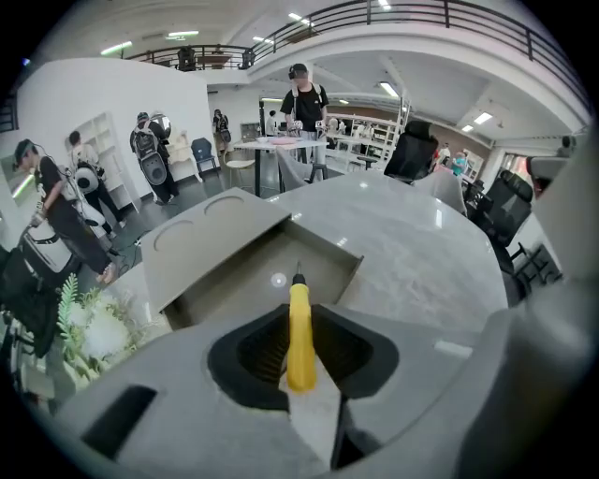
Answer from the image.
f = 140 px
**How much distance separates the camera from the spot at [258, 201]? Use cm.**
It's 26.5 centimeters away.

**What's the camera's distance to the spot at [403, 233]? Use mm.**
About 289 millimeters.

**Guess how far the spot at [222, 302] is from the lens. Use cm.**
It's about 15.5 centimeters away.

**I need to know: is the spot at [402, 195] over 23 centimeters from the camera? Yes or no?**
yes

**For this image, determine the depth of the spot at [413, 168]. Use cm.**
Its depth is about 104.1 centimeters.

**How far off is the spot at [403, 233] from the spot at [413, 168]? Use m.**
Straight line: 1.281 meters.

